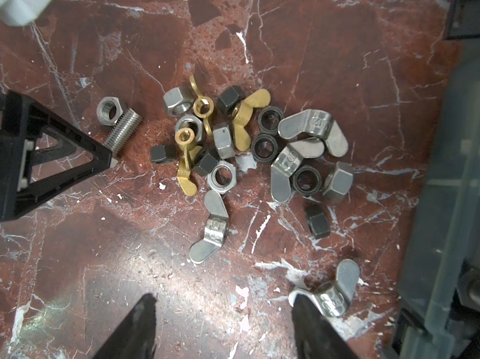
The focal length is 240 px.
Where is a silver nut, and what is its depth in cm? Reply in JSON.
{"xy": [179, 98], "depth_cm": 18.5}
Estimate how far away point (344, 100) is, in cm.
18.5
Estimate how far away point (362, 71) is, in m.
0.183
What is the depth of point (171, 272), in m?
0.207
